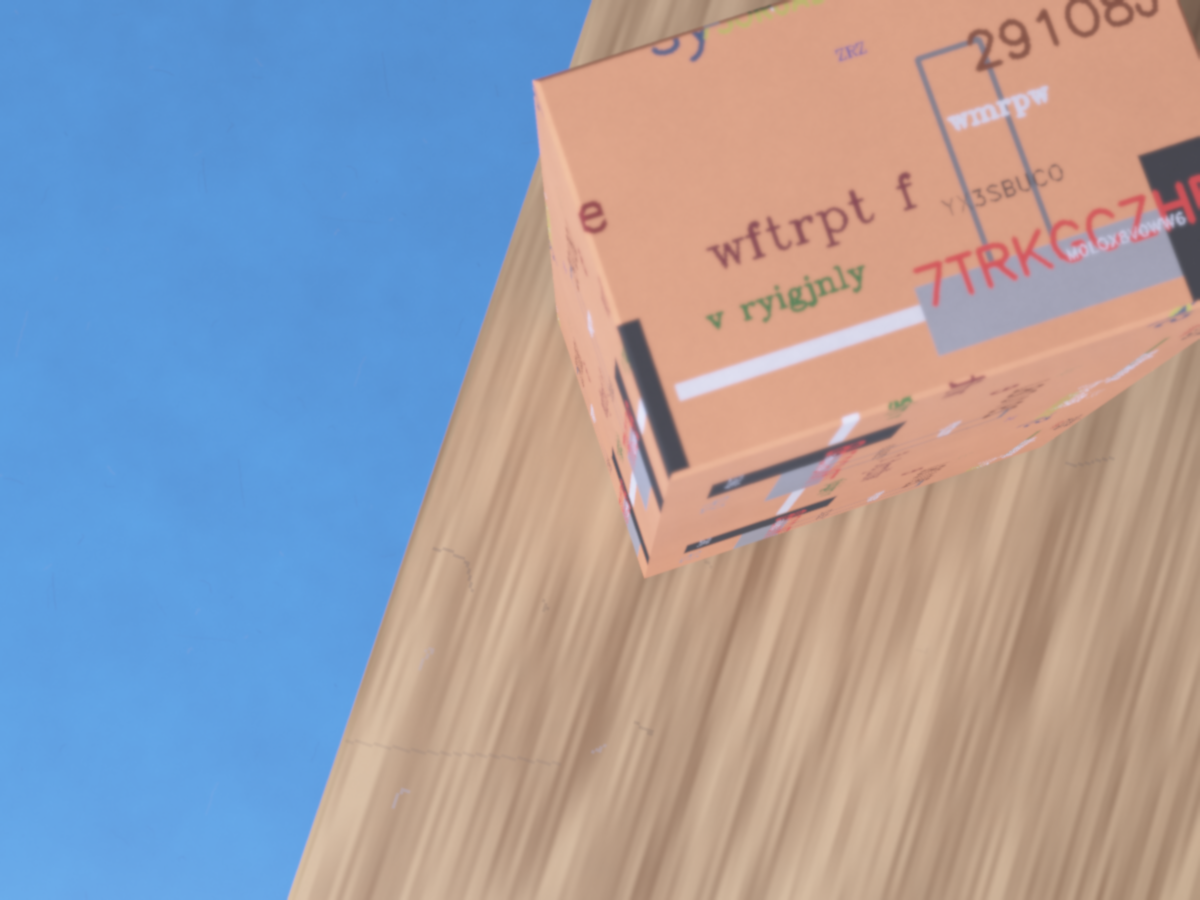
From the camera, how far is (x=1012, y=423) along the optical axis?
0.372 meters

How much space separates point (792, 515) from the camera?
1.355 ft

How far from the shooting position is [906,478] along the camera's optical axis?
416 millimetres

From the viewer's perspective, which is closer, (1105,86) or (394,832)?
(1105,86)

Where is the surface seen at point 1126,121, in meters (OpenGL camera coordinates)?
(0.075, 0.047, -0.292)

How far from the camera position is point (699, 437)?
28.6 centimetres

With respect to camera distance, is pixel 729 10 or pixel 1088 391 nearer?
pixel 1088 391

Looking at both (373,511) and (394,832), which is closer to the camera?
(394,832)

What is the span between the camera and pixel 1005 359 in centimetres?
28.7

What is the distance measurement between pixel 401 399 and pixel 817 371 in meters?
0.981

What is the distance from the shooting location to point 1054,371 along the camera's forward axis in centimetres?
31.0

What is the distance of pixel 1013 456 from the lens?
1.487 ft

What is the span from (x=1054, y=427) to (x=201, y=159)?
3.107 feet

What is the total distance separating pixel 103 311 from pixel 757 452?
1035 millimetres

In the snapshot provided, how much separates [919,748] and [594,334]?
0.488 ft

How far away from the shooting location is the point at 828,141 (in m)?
0.292

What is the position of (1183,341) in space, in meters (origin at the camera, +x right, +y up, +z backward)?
(0.094, 0.017, -0.329)
